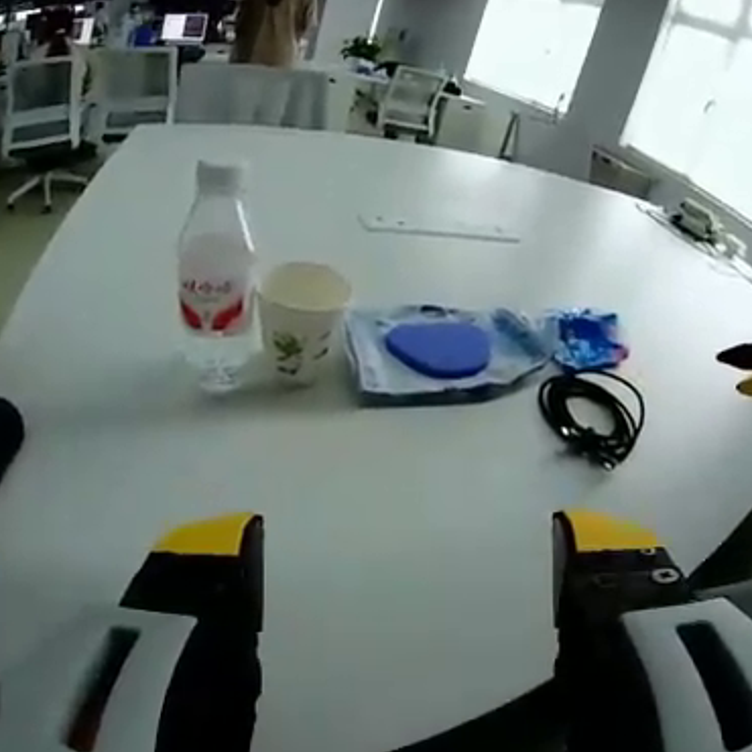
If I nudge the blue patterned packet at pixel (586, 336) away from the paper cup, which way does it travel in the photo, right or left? right
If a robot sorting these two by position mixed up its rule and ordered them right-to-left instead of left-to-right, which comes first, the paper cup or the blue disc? the blue disc
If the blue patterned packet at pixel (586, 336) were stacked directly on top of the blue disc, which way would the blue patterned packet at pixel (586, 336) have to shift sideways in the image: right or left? left
